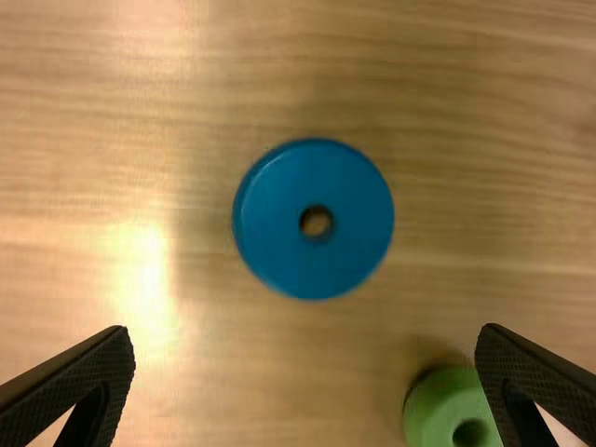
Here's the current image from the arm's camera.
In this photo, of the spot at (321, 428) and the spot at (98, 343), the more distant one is the spot at (321, 428).
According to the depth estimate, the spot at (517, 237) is 7 inches from the camera.
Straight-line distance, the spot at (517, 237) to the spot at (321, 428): 5 inches.
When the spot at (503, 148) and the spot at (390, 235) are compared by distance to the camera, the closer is the spot at (390, 235).
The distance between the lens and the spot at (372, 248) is 6 inches.
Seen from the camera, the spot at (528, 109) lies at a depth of 7 inches.
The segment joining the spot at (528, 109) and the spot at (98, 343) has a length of 7 inches.
